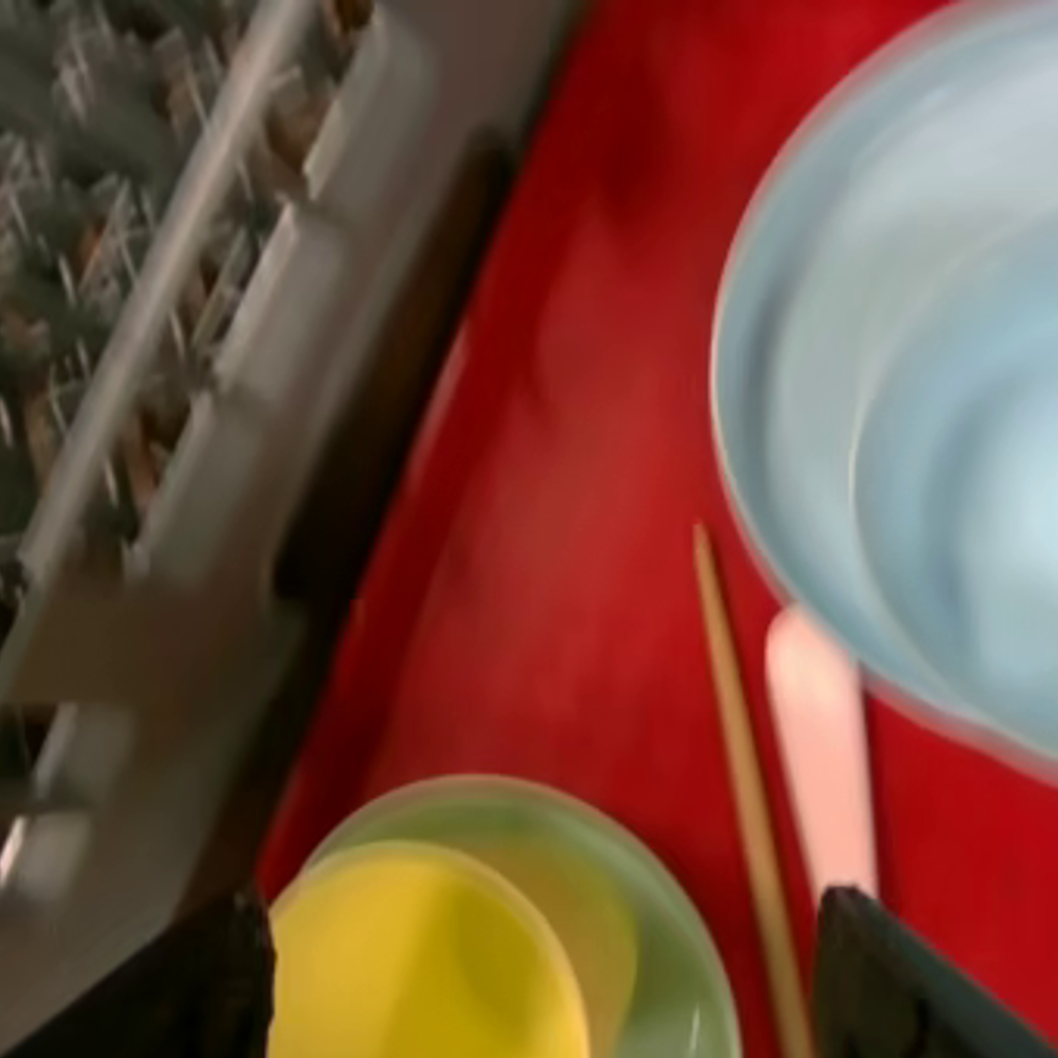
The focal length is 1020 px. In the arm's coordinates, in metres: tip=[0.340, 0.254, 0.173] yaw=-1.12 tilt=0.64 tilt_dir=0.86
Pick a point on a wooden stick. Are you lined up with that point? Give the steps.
Wooden stick: pixel (731, 703)
Going straight down, the gripper lands at: (735, 790)
Offset right in the picture ≈ -0.001 m
Offset up in the picture ≈ 0.023 m
Picture right, in the arm's axes = (cos(yaw), sin(yaw)) = (cos(-1.12), sin(-1.12)) = (0.436, -0.900)
Picture up, in the arm's axes = (-sin(yaw), cos(yaw)) = (0.900, 0.436)
Move = offset right × picture right + offset up × picture up = -0.001 × (0.436, -0.900) + 0.023 × (0.900, 0.436) = (0.020, 0.011) m
Target = tip + move = (0.340, 0.254) + (0.020, 0.011) = (0.360, 0.265) m
Length of the move = √(0.020² + 0.011²) = 0.023 m
Lined up (within 0.02 m)? 0.023 ≥ 0.02, so no
